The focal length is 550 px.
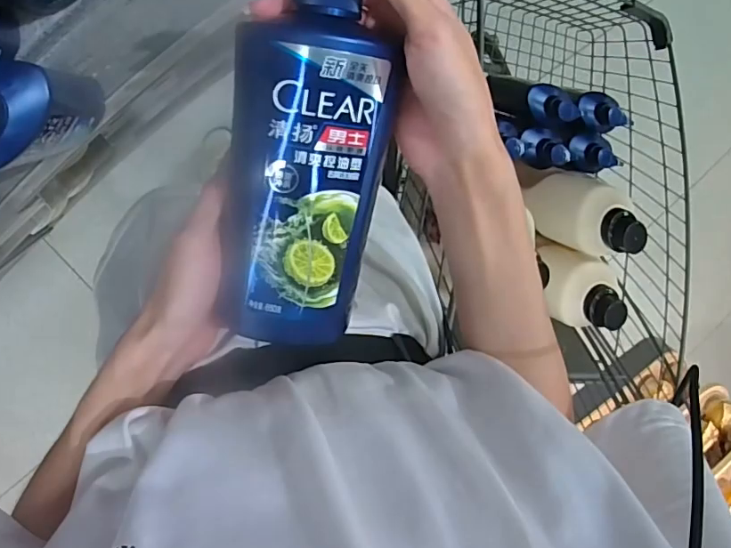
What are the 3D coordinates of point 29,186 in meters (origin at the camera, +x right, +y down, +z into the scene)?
(-0.315, -0.098, 0.455)

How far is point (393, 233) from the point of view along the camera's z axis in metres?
0.527

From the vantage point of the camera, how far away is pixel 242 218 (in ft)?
0.976

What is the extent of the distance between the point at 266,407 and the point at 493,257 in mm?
157

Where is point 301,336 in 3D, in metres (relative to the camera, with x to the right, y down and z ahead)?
(-0.040, 0.039, 0.342)

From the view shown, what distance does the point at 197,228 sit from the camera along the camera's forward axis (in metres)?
0.306

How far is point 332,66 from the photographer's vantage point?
25.6cm

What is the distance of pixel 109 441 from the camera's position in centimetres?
29.6

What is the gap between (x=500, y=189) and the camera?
296 mm

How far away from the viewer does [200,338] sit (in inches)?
13.43

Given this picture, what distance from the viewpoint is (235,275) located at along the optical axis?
31.5cm

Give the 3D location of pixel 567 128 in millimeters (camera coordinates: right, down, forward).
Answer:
(339, -243, 835)

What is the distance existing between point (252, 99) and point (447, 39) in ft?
0.339

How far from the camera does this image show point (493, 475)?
25.1 cm
